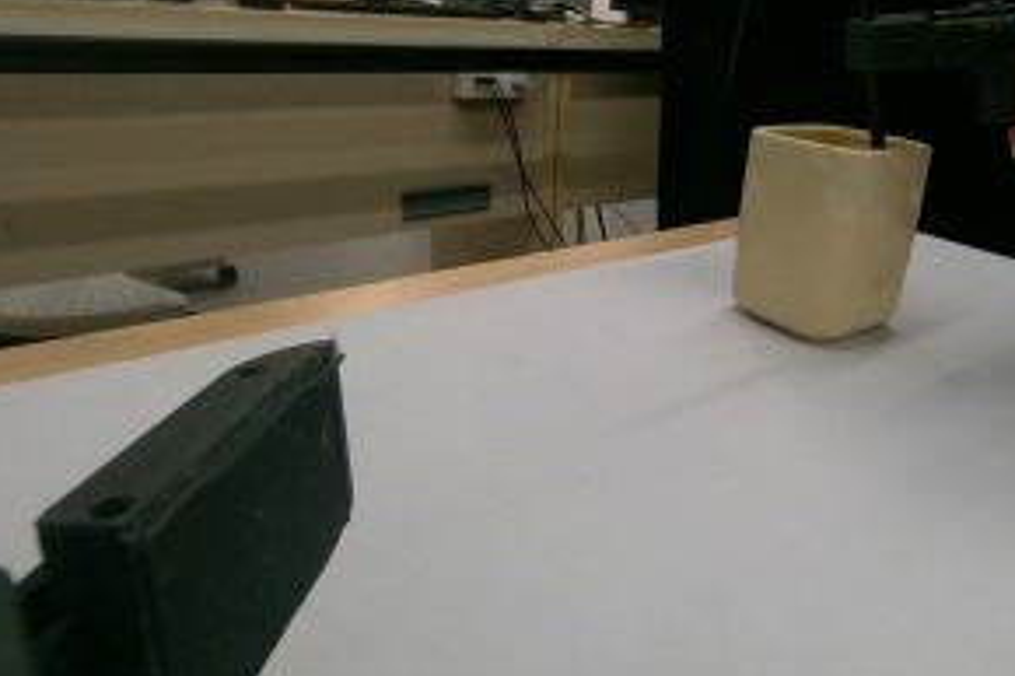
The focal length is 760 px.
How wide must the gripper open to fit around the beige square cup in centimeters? 9.9 cm.
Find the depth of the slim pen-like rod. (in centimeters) 39.6 cm.
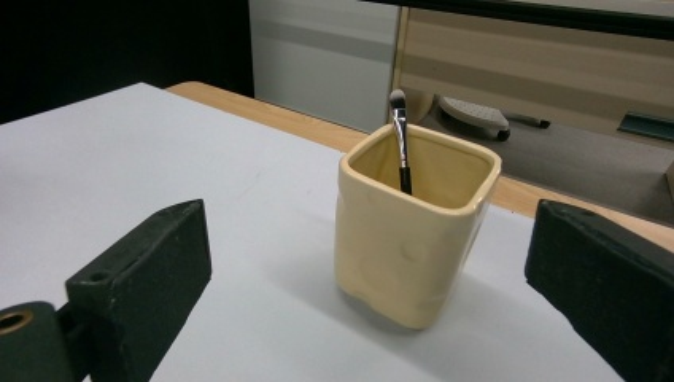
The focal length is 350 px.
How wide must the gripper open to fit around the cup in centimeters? 7.8 cm.
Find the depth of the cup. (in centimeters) 18.5 cm.
